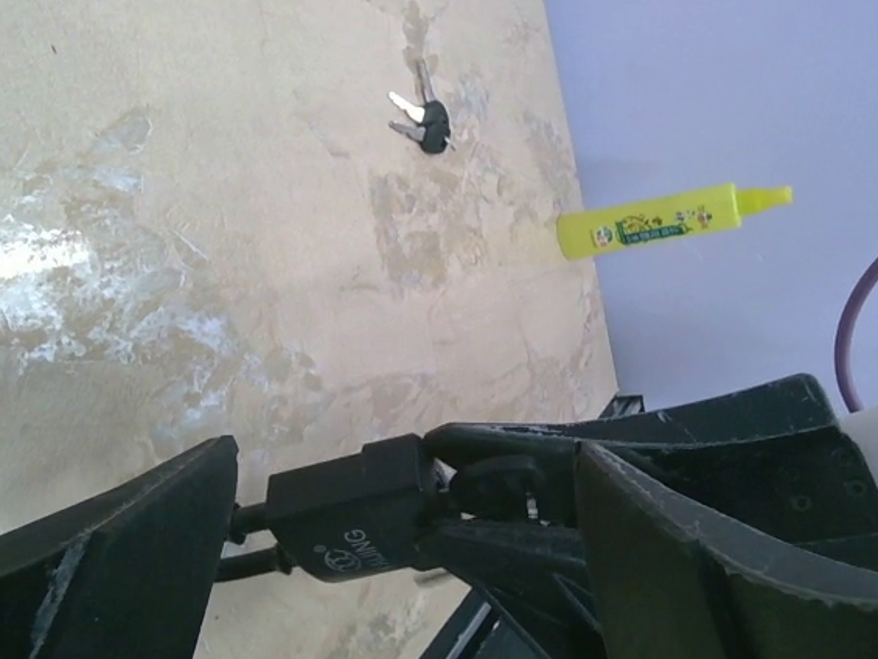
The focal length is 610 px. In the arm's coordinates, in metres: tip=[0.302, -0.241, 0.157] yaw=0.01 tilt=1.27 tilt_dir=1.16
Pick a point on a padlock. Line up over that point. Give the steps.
Padlock: pixel (348, 513)
Where the gripper would land: (106, 465)
Offset right in the image ~ 0.009 m
Offset up in the image ~ -0.014 m
Image right, in the arm's axes = (cos(yaw), sin(yaw)) = (cos(0.01), sin(0.01)) = (1.000, 0.010)
Image up, in the arm's axes = (-sin(yaw), cos(yaw)) = (-0.010, 1.000)
Move = offset right * image right + offset up * image up = 0.009 * (1.000, 0.010) + (-0.014) * (-0.010, 1.000) = (0.009, -0.014) m
Goal = tip + move = (0.302, -0.241) + (0.009, -0.014) = (0.311, -0.255) m
Distance to move = sqrt(0.009**2 + (-0.014)**2) = 0.017 m
Lined up before moving (within 0.02 m)? 0.017 < 0.02, so yes
